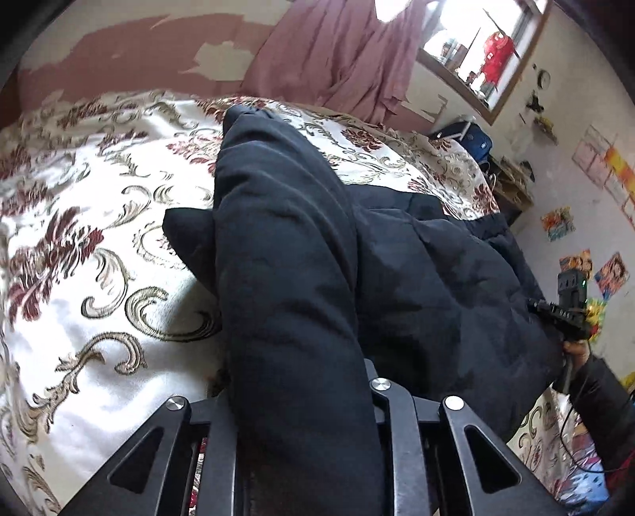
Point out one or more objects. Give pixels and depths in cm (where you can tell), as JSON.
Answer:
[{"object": "pink curtain", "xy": [341, 60]}, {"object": "large black padded jacket", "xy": [302, 254], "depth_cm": 8.4}, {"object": "window", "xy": [476, 48]}, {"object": "cream bedspread", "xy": [79, 318]}]

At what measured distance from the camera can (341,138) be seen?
676 mm

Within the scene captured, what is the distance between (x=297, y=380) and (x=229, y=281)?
0.131 ft

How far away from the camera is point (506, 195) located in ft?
4.059

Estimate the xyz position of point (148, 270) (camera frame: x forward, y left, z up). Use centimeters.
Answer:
(15.8, 12.8, 0.4)

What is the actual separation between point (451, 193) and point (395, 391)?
1100 millimetres

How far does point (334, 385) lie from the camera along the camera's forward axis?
0.067 metres

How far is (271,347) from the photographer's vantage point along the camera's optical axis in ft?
0.227

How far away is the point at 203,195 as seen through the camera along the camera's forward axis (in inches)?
9.50

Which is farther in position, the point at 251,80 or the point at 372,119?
the point at 372,119

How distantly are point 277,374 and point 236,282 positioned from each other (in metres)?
0.033

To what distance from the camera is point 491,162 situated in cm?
97.4

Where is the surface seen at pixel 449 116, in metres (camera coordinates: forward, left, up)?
(1.043, -0.800, 0.935)

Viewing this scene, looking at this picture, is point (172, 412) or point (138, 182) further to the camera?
point (138, 182)

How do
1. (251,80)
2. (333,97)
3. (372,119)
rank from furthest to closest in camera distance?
(372,119) → (333,97) → (251,80)

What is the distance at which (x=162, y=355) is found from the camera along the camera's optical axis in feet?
0.414

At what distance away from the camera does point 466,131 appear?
0.996 meters
